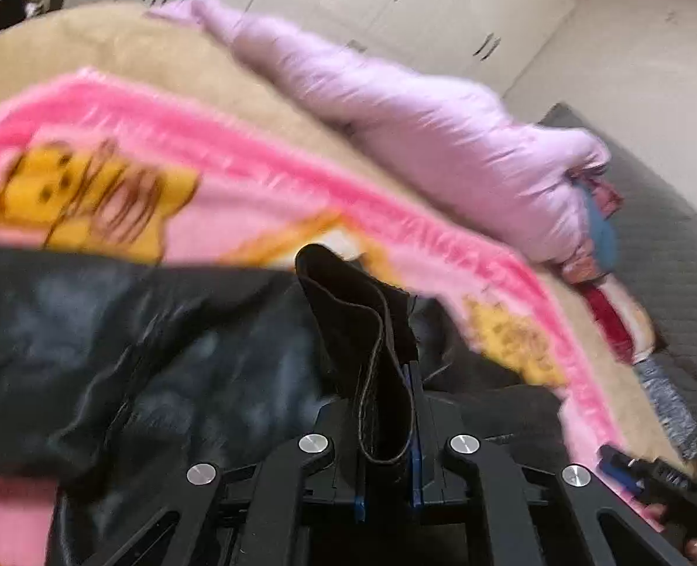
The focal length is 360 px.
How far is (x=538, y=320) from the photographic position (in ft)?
2.00

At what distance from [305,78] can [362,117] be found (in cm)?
18.8

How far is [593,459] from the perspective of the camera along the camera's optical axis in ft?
1.27

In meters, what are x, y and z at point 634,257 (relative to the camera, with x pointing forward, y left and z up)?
(1.130, -1.159, 0.111)

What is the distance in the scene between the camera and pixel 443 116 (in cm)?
67.7

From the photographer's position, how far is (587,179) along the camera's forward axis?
1.28m

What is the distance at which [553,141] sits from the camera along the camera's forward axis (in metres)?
0.72

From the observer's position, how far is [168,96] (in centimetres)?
48.4

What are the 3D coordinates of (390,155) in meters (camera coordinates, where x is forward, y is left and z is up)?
(0.781, -0.090, 0.290)

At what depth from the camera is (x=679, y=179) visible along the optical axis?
1.12 m

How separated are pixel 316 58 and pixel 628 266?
1.37 meters

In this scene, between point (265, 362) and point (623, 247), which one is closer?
point (265, 362)

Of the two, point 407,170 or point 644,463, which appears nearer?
point 644,463

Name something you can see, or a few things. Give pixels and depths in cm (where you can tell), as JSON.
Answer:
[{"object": "puffy lilac quilt", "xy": [416, 120], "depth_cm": 69.5}, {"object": "tan bedspread", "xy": [95, 44]}, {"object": "pink cartoon blanket", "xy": [112, 149], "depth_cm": 31.7}, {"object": "black leather jacket", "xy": [95, 337], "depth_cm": 18.3}]

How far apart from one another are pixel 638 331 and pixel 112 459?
130.7 centimetres

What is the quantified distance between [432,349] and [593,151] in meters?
1.02

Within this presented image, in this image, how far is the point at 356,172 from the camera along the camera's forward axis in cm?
70.0
